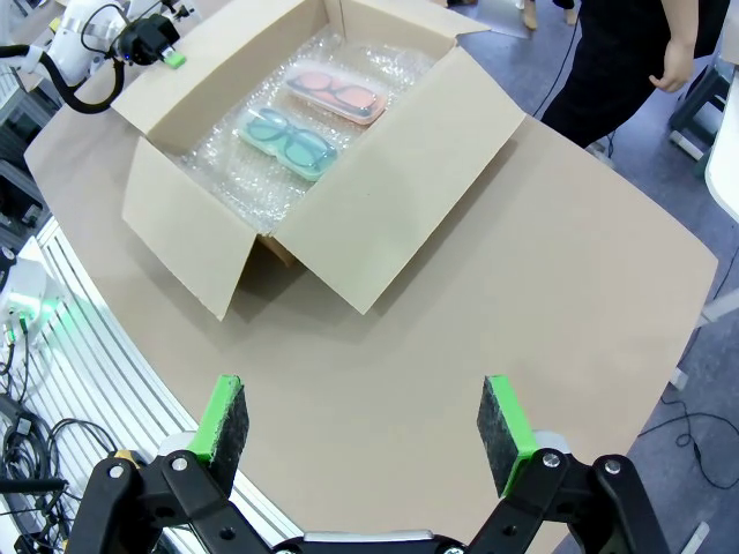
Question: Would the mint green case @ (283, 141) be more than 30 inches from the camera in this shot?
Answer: no

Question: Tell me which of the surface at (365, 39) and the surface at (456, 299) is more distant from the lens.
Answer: That would be the surface at (365, 39).

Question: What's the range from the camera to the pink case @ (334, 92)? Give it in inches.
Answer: It's about 21.6 inches away.

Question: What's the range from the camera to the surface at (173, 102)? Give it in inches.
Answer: Maybe 19.5 inches.

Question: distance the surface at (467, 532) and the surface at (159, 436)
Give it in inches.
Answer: Somewhere around 20.2 inches.

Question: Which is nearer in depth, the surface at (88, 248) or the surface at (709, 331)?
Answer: That's the surface at (88, 248).

